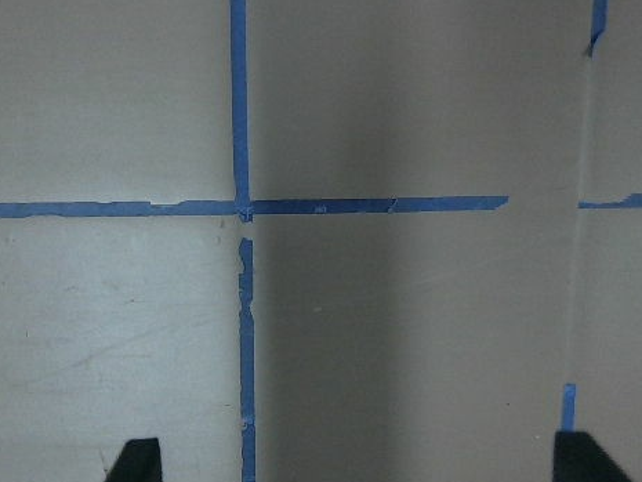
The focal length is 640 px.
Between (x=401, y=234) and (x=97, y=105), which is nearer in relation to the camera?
(x=97, y=105)

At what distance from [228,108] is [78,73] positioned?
0.100 m

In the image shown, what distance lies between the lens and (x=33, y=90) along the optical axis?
0.411 metres

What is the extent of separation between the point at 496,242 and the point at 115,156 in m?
0.272

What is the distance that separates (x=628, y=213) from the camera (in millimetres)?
468

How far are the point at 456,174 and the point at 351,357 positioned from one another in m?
0.151

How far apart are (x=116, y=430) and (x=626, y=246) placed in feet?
1.288

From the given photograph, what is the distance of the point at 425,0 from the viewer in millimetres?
423

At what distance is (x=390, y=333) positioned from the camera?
0.469m

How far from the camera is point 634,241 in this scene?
472 millimetres

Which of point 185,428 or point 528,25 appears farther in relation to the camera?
point 185,428

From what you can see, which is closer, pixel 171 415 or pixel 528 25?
pixel 528 25

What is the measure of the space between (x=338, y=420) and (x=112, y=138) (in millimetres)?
258

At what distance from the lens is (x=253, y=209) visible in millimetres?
441

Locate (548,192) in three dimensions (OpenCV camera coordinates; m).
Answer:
(0.162, -0.035, 0.459)

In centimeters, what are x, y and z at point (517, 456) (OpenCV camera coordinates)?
(14.9, 16.4, 49.9)

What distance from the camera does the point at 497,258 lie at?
1.526 ft

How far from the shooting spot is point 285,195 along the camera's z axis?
441 mm

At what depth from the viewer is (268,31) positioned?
0.418 meters

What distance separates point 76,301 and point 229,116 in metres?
0.167

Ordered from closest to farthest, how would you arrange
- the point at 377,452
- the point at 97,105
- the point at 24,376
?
the point at 97,105 < the point at 24,376 < the point at 377,452

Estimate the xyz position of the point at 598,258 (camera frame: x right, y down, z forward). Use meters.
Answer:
(0.202, 0.013, 0.473)

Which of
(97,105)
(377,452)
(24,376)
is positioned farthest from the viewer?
(377,452)
